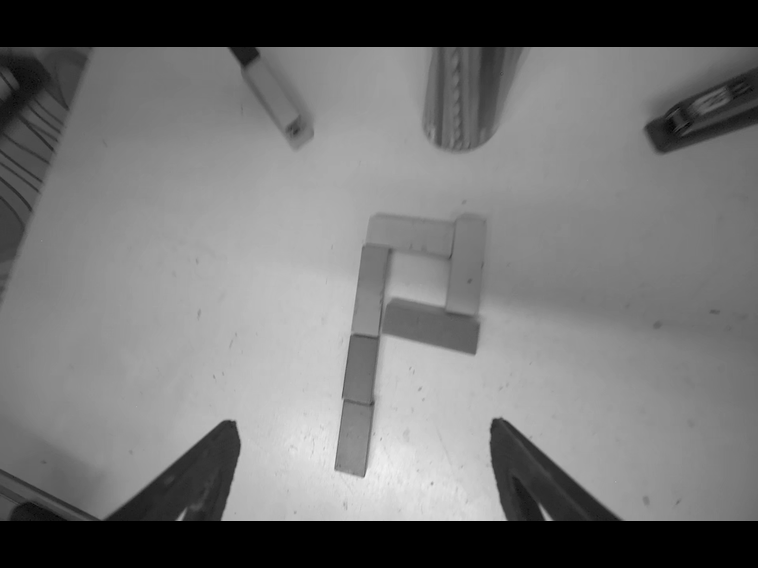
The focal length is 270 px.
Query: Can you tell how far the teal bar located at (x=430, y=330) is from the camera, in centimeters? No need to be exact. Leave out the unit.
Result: 26
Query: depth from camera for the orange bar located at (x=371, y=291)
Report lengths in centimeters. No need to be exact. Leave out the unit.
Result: 28
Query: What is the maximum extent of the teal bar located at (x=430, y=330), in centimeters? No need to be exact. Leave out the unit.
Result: 9
